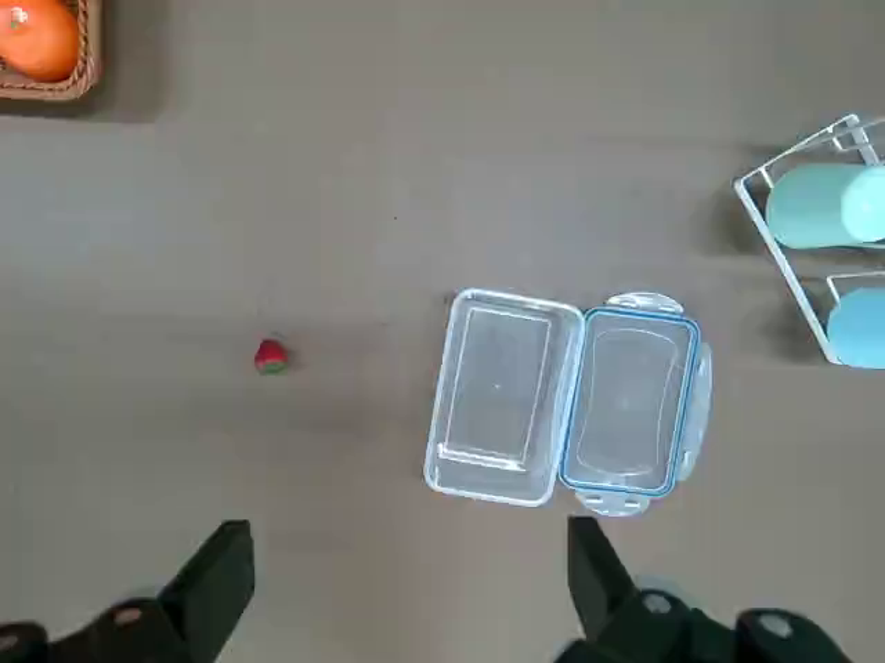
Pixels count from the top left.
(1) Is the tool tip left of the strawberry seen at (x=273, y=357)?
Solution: No
